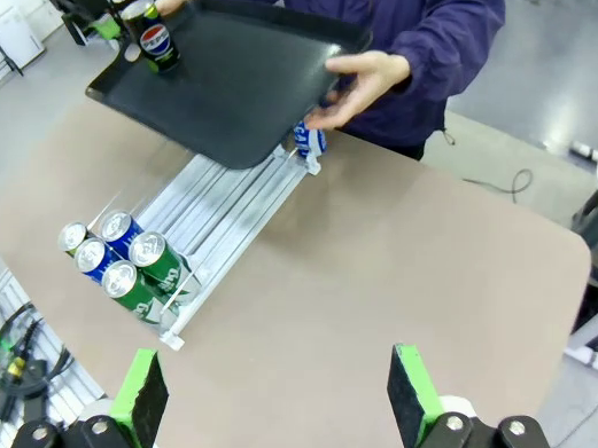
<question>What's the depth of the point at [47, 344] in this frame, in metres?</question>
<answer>0.779 m.</answer>
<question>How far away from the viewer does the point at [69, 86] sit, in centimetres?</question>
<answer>272.4 cm.</answer>
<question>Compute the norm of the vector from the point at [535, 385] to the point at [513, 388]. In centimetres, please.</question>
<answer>3.2 cm.</answer>
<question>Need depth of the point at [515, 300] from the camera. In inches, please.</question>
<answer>20.5 in.</answer>
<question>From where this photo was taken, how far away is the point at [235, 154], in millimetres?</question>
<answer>492 mm.</answer>
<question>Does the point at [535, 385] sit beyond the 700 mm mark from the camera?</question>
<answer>No.</answer>
